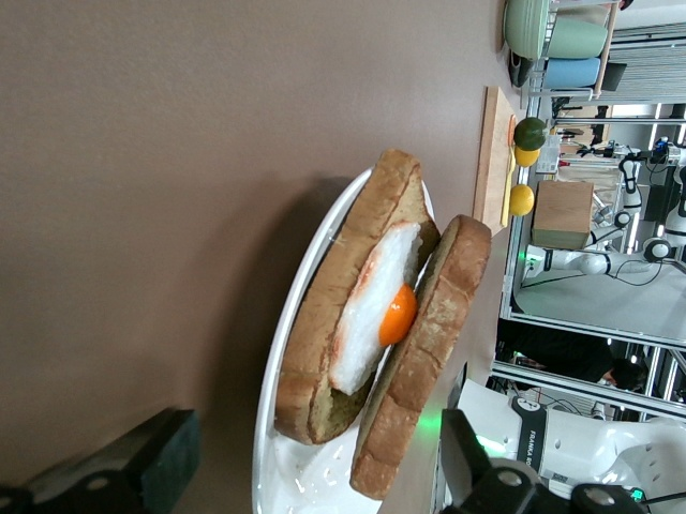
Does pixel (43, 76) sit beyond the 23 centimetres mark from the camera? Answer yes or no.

No

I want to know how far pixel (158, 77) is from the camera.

Approx. 12 centimetres

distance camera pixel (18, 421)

Approx. 10 centimetres

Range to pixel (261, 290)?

Approx. 18 centimetres

